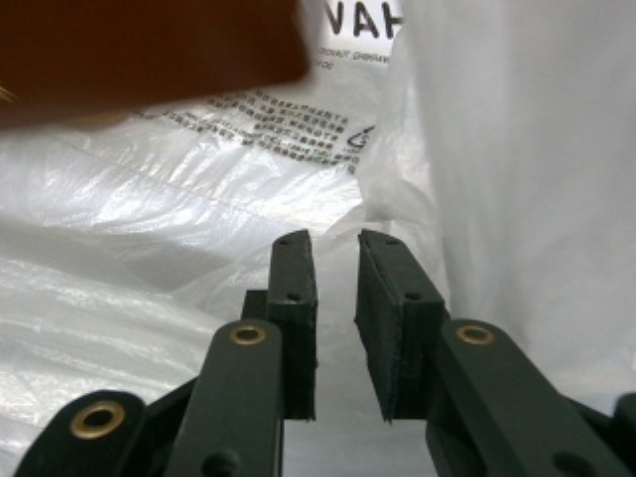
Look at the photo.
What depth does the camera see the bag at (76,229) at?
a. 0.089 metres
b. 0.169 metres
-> b.
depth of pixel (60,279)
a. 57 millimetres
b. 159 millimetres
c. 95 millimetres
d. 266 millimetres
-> b.
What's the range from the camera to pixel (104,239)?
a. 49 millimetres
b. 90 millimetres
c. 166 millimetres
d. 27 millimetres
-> c.
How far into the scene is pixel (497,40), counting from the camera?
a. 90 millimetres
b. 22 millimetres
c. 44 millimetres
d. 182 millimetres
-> d.
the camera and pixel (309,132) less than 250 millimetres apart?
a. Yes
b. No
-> a.
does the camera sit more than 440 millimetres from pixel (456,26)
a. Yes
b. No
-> b.
